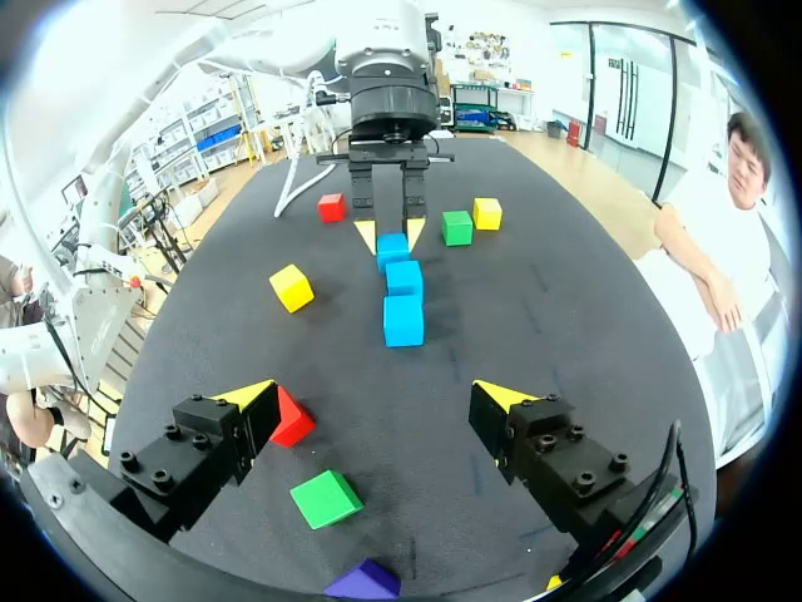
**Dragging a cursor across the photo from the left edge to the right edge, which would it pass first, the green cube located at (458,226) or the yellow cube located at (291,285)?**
the yellow cube

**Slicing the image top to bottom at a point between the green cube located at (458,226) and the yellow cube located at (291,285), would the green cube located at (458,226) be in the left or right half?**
right

